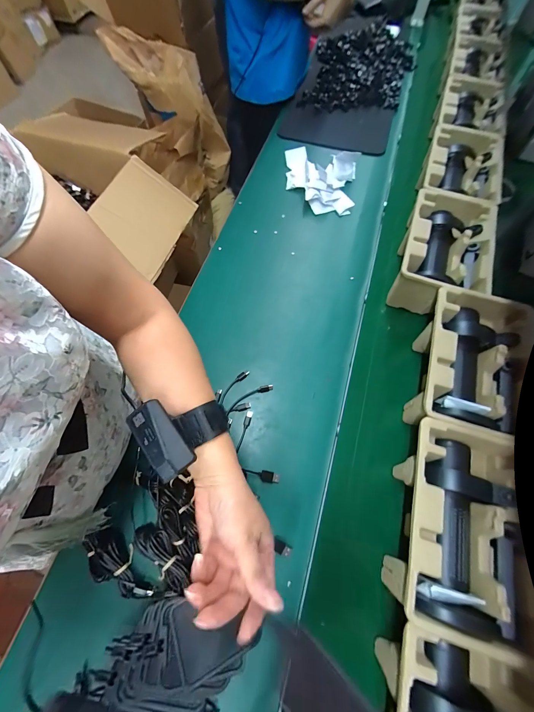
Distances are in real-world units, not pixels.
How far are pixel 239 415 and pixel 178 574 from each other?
0.748ft

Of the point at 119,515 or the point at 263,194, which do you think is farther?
the point at 263,194

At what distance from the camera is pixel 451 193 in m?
0.550

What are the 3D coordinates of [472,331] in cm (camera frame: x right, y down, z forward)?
(32.4, -3.9, 44.4)

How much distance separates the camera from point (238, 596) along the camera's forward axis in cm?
24.5

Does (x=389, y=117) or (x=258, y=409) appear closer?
(x=258, y=409)

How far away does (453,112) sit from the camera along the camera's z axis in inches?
26.76

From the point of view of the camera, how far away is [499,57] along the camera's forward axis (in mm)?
768

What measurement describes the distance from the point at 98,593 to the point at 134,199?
0.845 meters

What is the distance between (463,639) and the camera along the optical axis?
286 mm

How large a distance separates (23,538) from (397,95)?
1.288 meters

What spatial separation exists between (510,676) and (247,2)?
1.290 m

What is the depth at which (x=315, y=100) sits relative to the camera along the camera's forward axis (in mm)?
856

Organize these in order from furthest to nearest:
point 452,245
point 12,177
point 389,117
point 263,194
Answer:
1. point 389,117
2. point 263,194
3. point 452,245
4. point 12,177

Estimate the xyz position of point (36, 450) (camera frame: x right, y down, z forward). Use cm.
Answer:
(-15.3, 6.3, 18.7)

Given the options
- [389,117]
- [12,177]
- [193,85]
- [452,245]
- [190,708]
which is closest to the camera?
[12,177]

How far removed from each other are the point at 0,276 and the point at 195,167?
42.40 inches

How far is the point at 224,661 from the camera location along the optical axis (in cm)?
32.8

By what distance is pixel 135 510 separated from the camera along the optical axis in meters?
0.411

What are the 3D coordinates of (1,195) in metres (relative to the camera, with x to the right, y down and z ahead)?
(-0.148, -0.090, 0.157)

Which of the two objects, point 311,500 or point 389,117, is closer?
point 311,500

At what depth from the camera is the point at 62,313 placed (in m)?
0.191

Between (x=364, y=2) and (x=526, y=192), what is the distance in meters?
1.010
